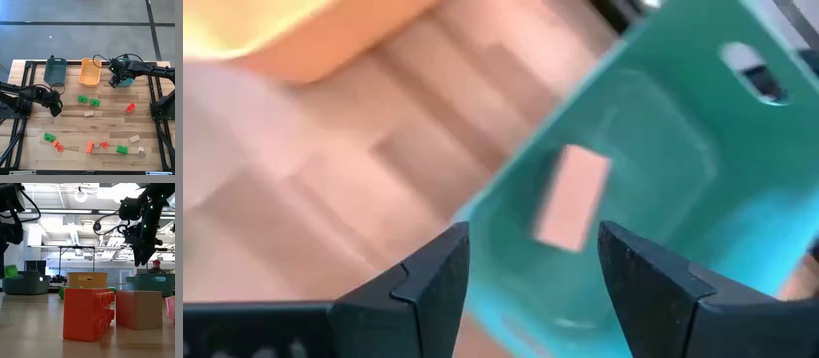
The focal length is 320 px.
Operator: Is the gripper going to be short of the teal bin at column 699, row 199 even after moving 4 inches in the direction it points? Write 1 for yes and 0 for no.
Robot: 1
